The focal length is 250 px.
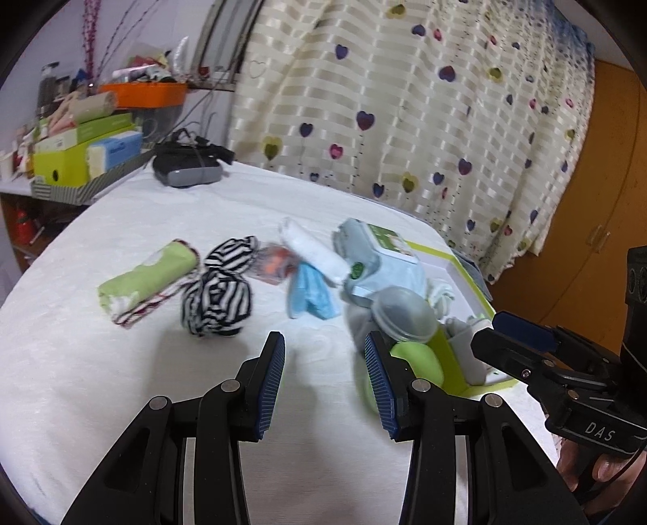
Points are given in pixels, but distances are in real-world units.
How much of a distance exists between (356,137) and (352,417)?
764mm

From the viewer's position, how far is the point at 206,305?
20.2cm

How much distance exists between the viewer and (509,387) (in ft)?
0.84

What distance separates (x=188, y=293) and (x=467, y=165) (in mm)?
980

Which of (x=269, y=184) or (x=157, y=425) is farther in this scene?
(x=269, y=184)

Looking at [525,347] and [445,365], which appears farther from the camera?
[445,365]

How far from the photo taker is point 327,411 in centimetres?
18.6

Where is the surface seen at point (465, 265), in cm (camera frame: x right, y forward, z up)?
(51.3, 79.7, 3.1)

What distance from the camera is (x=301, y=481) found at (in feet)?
0.43

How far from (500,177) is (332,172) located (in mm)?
675

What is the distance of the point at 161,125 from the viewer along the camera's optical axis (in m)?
0.56

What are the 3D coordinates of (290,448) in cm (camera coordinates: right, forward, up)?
(-2.4, 15.2, -13.1)

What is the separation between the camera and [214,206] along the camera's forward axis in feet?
1.23

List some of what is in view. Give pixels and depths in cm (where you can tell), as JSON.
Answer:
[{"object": "wipes pack", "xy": [379, 258], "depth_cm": 27.4}, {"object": "green rolled cloth", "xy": [145, 278], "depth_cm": 18.3}, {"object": "clear lidded cup", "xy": [404, 315]}, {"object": "blue cloth", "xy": [309, 292], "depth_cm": 23.9}, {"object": "green-rimmed tray", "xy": [455, 363], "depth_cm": 22.6}, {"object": "white roll", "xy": [315, 252], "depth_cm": 26.8}]

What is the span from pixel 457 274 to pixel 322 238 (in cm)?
26.9

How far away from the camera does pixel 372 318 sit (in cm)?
23.0

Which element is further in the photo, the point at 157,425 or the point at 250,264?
the point at 250,264

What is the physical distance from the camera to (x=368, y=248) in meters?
0.29
